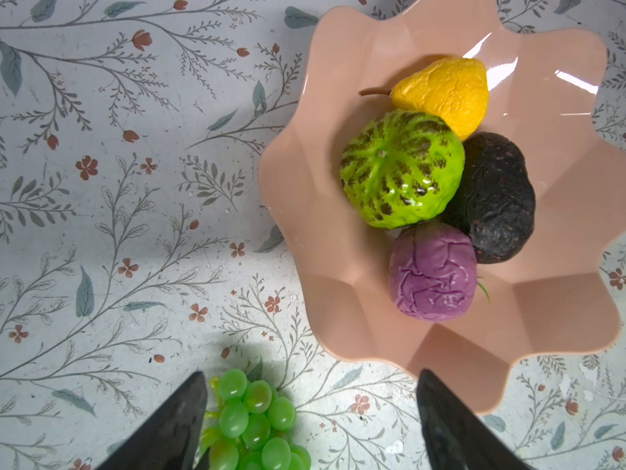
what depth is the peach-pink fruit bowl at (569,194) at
200 mm
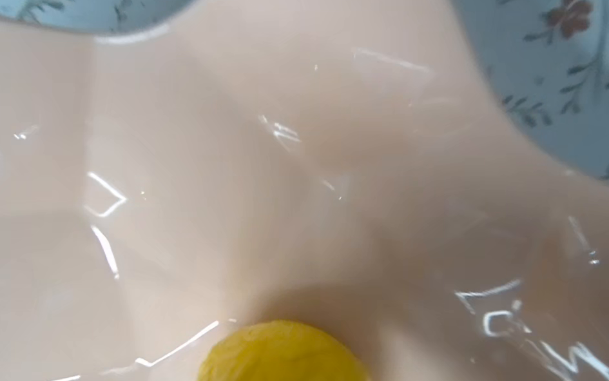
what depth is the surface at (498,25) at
144 mm
